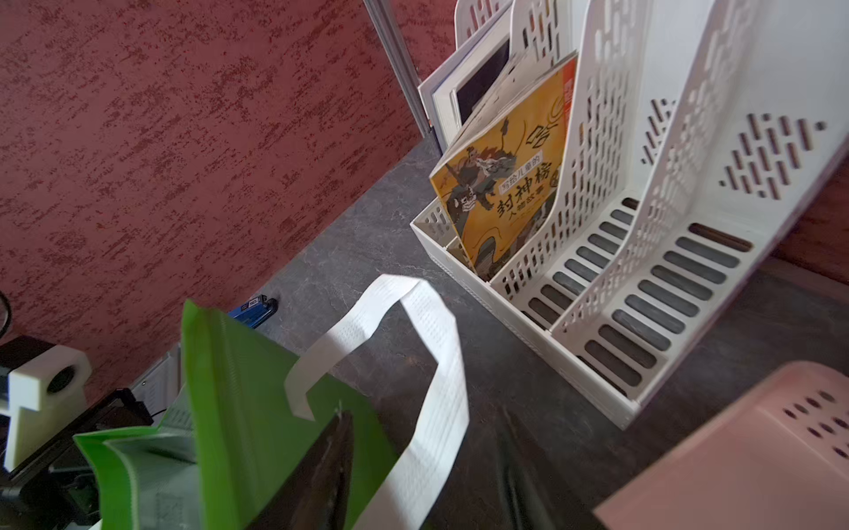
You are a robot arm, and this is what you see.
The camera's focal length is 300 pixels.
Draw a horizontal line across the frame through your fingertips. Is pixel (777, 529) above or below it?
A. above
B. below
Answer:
B
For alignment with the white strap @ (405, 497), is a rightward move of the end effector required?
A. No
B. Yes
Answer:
A
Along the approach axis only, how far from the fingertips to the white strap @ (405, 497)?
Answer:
1.2 centimetres.
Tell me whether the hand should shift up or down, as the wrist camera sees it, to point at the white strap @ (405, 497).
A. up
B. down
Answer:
B
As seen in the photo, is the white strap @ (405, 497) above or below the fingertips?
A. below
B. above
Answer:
A
